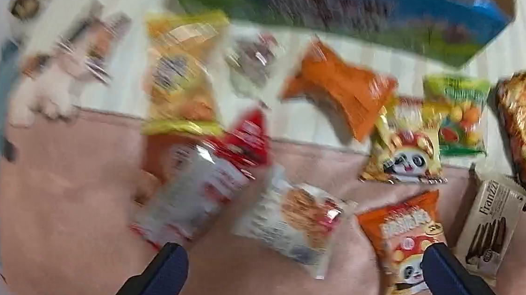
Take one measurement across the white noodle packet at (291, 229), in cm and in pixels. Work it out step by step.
Real size ≈ 7.9 cm
Edge pixels: (278, 252), (316, 187)
Size in the image = sqrt((316 - 278)^2 + (252 - 187)^2) = 75 px
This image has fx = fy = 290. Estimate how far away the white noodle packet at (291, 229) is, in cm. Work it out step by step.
Depth = focal length * real size / size in the image = 290 * 7.9 / 75 = 30.5 cm
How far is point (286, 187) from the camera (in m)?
0.293
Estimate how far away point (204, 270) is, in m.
0.283
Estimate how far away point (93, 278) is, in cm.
27.0
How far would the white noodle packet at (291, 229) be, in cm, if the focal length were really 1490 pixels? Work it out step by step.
Depth = focal length * real size / size in the image = 1490 * 7.9 / 75 = 156.9 cm
